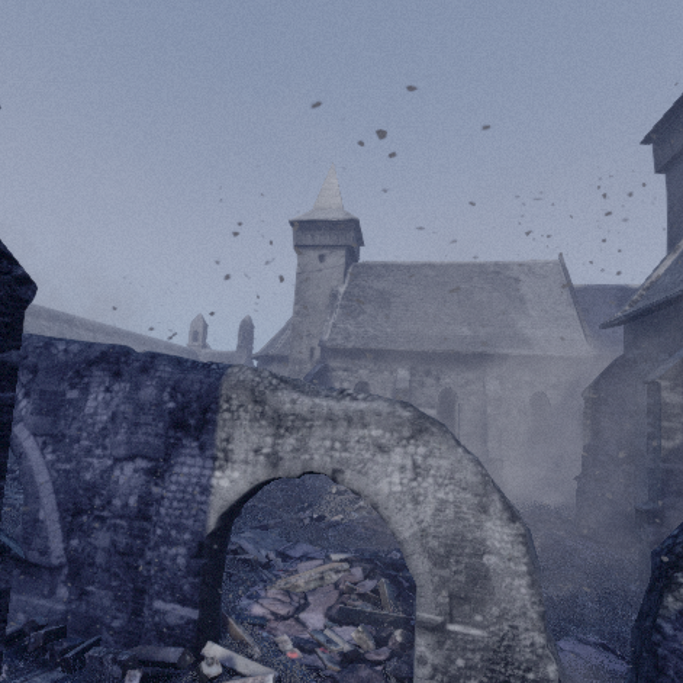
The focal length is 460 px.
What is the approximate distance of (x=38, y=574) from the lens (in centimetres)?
695

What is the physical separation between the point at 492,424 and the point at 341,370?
7.89 m

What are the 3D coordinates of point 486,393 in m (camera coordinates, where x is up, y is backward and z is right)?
(-2.47, -22.86, 6.83)

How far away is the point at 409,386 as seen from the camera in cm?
2444

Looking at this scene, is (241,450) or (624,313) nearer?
(241,450)

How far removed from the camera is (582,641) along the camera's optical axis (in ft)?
27.5

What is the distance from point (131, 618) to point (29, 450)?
3.10 m

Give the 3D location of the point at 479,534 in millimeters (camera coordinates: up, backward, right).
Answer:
(-2245, -5604, 1580)

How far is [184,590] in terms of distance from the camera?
6.36 metres

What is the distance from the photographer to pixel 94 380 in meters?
7.21

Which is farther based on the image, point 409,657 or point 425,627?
point 409,657

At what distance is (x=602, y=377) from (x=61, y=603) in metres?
15.7

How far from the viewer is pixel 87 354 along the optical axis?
7302mm

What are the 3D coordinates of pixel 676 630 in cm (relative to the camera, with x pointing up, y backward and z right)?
(-242, -418, 279)

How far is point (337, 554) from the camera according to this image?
10924 millimetres

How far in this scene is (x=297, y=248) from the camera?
97.2ft

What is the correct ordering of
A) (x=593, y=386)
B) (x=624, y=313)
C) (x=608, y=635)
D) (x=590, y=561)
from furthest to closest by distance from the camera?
(x=593, y=386), (x=624, y=313), (x=590, y=561), (x=608, y=635)

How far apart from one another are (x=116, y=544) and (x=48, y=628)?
56.9 inches

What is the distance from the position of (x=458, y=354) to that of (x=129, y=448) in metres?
19.8

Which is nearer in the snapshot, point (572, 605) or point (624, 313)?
point (572, 605)

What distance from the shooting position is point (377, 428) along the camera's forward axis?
6095 mm

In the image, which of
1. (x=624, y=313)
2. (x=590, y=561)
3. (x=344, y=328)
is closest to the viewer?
(x=590, y=561)

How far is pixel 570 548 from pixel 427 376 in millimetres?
11540
